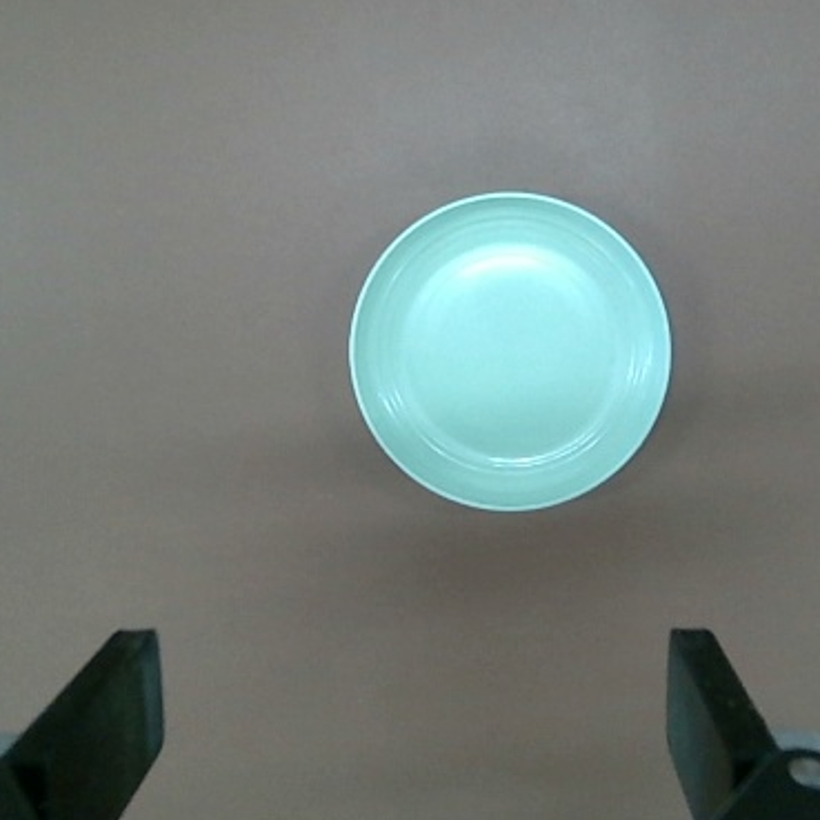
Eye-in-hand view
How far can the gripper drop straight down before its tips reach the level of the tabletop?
394 mm

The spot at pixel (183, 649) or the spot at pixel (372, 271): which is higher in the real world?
The spot at pixel (372, 271)

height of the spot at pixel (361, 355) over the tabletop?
24 mm

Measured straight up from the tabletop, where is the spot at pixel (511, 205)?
21 mm

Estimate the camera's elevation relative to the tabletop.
551 mm

